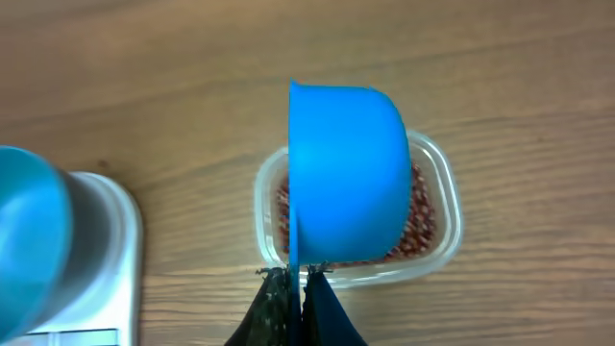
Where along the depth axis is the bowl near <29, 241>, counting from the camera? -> approx. 31.1 cm
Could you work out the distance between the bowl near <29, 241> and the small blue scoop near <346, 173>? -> approx. 37.2 cm
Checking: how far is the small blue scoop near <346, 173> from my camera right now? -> approx. 8.8 cm
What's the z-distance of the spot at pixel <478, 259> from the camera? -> approx. 28.5 cm
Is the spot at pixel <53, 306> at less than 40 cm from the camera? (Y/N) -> Y
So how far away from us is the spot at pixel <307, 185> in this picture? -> approx. 8.7 cm
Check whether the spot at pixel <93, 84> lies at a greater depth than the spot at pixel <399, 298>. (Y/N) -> Y
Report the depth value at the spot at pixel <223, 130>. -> approx. 35.8 cm
